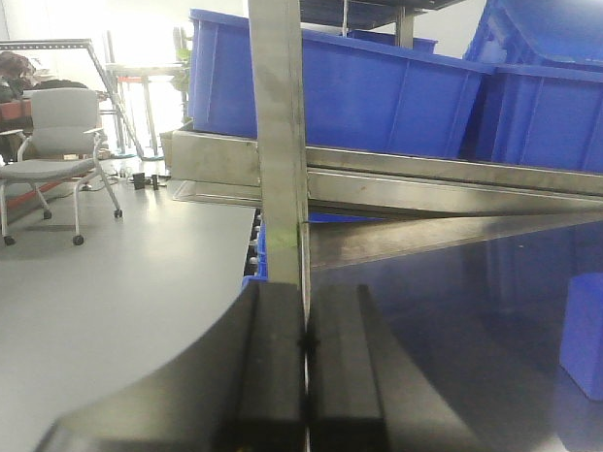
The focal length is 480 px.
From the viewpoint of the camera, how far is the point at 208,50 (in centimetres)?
66.6

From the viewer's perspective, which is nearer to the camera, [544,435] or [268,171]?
[544,435]

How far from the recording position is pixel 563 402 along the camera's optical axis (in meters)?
0.33

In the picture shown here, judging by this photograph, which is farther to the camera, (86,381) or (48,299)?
(48,299)

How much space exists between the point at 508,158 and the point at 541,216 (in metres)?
0.11

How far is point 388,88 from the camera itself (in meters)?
0.73

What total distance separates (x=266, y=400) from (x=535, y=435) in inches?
11.23

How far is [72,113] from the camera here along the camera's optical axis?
8.905 ft

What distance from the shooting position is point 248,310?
10.0 centimetres

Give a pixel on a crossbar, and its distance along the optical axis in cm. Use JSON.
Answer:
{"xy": [431, 177], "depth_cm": 70.6}

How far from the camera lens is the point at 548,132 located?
0.72 metres

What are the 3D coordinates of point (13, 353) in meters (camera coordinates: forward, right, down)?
(1.522, -0.905, 0.400)

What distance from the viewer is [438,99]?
75.2cm

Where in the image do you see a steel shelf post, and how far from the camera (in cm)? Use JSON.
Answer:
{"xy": [281, 137], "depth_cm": 61.7}

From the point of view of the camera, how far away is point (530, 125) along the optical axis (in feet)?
2.36

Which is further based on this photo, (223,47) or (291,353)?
(223,47)

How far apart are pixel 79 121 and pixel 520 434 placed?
2906 millimetres

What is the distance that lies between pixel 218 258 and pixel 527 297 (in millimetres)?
1817

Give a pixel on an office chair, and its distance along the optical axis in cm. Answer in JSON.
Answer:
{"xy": [52, 137], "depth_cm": 265.7}

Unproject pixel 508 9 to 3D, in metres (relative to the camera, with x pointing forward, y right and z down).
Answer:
(0.822, 0.356, -0.375)
